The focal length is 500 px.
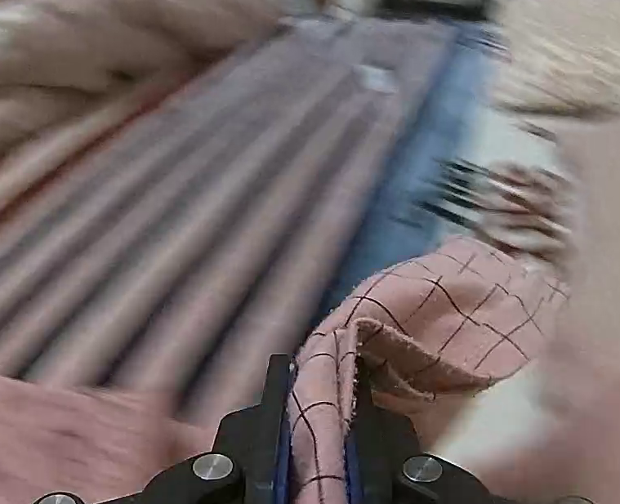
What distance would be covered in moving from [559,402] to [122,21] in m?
0.82

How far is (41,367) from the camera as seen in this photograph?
1.164 ft

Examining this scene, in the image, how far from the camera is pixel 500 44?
2.935ft

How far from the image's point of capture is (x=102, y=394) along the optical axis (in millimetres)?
313

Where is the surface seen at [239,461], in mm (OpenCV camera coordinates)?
(-12, 37, 84)

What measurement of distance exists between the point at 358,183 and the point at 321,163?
0.06 m

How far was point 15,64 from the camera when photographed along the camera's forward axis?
649 mm

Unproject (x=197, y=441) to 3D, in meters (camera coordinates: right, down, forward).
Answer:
(-0.070, 0.119, 0.293)

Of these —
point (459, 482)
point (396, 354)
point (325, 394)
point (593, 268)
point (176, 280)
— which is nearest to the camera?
point (459, 482)

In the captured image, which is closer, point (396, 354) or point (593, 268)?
point (396, 354)

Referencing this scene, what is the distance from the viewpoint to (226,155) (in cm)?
61.1

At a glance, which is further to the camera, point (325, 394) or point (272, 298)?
point (272, 298)

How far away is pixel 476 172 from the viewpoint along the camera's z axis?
0.53m

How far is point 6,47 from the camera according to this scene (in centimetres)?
62.9

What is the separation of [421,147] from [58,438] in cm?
49.6

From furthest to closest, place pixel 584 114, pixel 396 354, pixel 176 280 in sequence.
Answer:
pixel 584 114 > pixel 176 280 > pixel 396 354

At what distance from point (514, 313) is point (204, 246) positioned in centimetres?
37.5

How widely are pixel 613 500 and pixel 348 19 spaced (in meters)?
1.17

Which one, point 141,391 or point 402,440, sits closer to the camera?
point 402,440

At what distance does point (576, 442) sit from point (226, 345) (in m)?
0.25

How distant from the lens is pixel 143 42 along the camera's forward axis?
79.4 cm

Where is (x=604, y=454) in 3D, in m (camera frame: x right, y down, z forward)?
(0.153, 0.106, 0.213)

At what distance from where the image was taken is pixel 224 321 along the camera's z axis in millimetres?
393
